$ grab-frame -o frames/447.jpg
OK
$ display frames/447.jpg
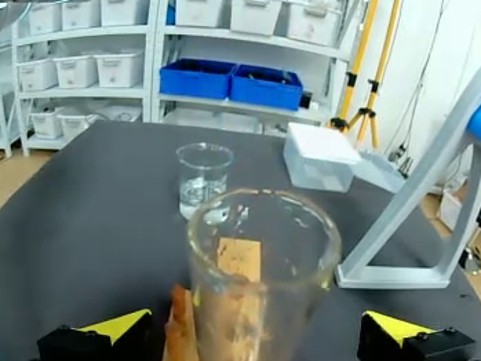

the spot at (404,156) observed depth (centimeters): 234.7
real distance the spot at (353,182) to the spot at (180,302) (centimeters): 39.1
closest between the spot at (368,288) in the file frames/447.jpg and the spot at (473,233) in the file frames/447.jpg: spot at (368,288) in the file frames/447.jpg
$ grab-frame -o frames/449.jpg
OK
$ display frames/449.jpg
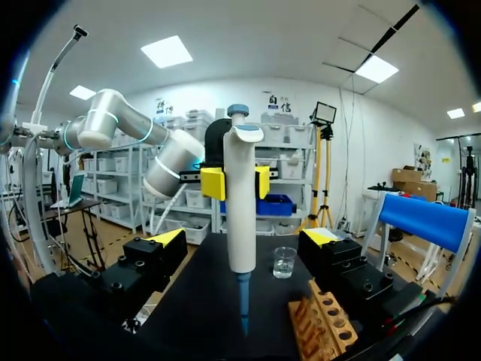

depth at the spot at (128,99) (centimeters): 249.5
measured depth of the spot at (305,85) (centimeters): 225.5
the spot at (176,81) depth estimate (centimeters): 234.3
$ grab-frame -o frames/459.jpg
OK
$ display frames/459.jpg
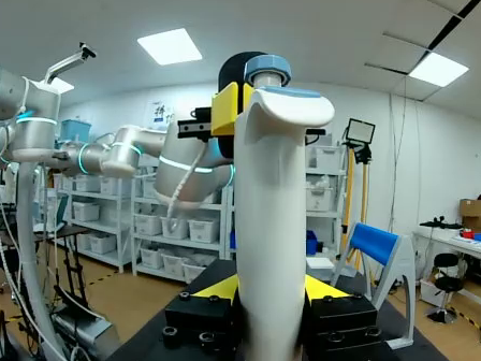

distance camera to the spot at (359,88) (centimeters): 260.6
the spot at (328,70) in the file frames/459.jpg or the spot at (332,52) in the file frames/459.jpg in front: spot at (332,52) in the file frames/459.jpg
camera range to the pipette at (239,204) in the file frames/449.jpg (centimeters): 11.8
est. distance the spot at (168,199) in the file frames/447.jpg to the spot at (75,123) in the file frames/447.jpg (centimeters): 182.1
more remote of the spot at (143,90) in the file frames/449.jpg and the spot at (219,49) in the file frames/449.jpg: spot at (143,90) in the file frames/449.jpg
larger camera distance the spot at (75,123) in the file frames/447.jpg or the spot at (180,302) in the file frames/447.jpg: spot at (75,123) in the file frames/447.jpg
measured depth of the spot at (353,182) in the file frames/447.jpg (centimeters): 50.4
